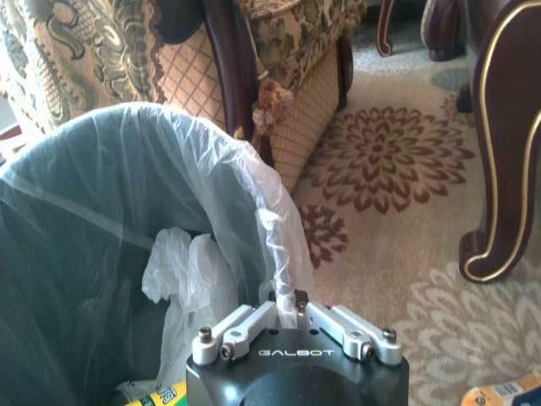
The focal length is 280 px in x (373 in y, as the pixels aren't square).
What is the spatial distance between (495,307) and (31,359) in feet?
2.306

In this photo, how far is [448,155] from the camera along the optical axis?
878mm

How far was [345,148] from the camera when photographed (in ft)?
3.375

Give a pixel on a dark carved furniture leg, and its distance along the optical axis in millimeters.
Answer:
(499, 169), 463 millimeters

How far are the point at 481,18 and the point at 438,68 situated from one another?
1075 mm

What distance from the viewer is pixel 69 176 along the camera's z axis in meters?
0.216

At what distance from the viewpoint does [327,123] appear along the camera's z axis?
41.78 inches

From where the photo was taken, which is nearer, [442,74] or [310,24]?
[310,24]

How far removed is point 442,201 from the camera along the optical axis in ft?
2.455

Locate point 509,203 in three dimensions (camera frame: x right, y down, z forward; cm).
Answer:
(41.7, -0.5, 48.1)

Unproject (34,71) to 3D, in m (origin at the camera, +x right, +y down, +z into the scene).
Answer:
(-0.343, -0.146, 0.392)

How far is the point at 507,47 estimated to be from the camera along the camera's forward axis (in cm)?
39.0

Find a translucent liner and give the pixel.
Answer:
[253,194]

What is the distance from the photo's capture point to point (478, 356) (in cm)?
48.1

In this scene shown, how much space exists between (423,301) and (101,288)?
1.896 ft

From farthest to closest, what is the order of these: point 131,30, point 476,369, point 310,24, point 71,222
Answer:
point 310,24
point 476,369
point 131,30
point 71,222

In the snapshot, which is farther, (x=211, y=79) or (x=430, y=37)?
(x=430, y=37)

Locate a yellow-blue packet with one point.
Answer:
[500,393]

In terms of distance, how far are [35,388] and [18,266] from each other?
0.075 metres

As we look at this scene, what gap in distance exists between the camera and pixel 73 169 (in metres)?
0.215
